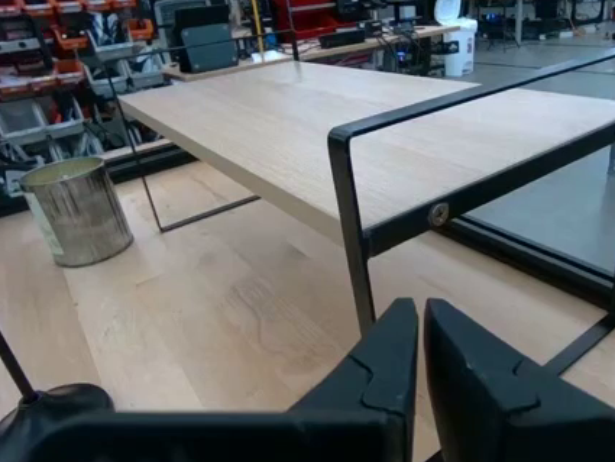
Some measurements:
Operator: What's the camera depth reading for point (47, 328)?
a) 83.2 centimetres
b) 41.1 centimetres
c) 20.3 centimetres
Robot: b
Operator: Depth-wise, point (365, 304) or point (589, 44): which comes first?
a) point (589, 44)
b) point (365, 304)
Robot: b
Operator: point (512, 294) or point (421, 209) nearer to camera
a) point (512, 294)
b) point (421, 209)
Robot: b
